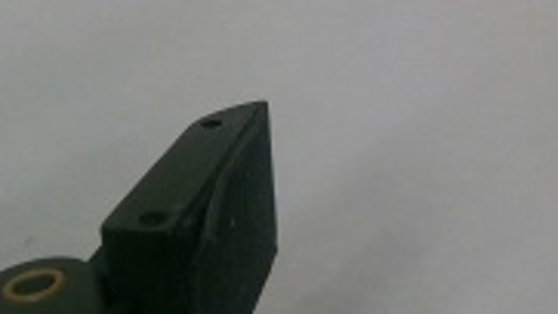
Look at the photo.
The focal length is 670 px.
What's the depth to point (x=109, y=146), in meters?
The camera is 0.167 m from point (x=109, y=146).
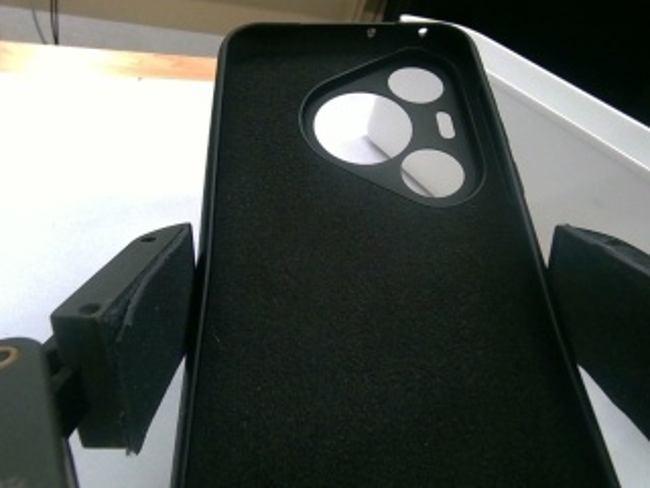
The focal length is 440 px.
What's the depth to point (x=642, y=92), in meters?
The camera is 0.637 m from point (x=642, y=92).
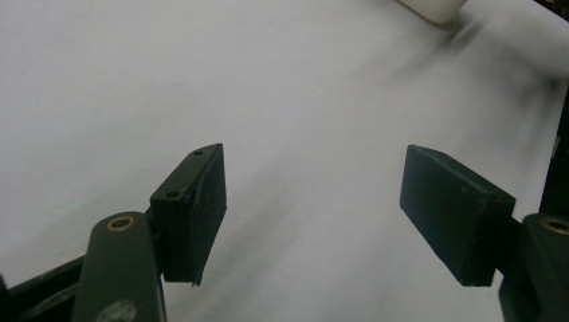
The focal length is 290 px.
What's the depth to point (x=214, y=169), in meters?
The camera is 0.091 m from point (x=214, y=169).
